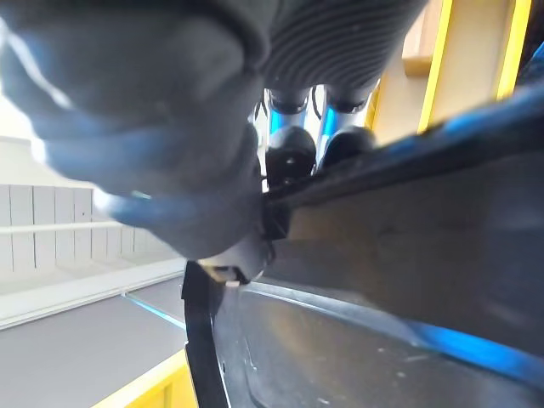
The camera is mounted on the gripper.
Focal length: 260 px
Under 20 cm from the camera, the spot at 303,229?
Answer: Yes
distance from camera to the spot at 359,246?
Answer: About 6.5 cm
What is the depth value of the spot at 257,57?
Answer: About 4.8 cm
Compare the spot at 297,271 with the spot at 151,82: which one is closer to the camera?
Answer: The spot at 151,82
